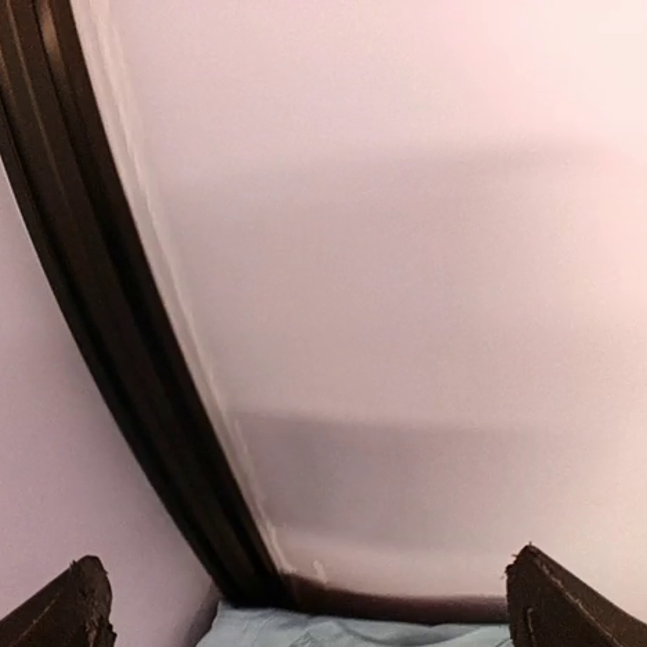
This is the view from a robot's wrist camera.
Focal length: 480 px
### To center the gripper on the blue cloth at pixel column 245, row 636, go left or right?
left

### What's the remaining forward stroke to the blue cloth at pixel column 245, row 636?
7.1 centimeters

